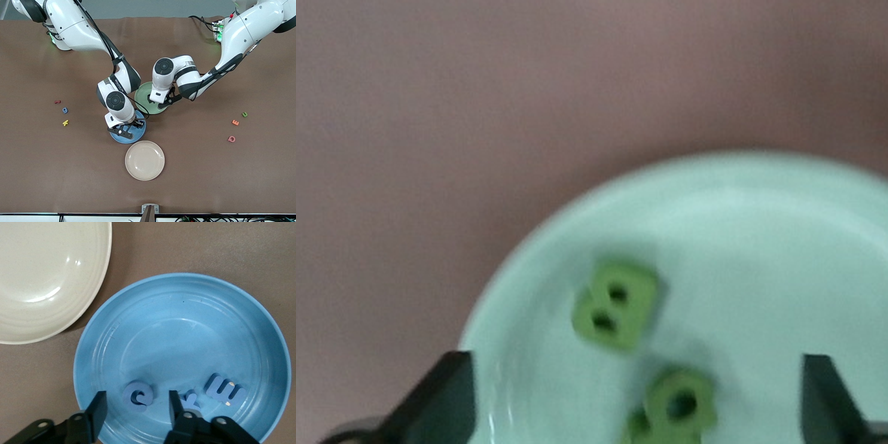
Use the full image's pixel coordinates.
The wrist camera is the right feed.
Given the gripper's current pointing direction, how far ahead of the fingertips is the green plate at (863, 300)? Roughly 4 centimeters ahead of the tips.
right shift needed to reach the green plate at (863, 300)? yes
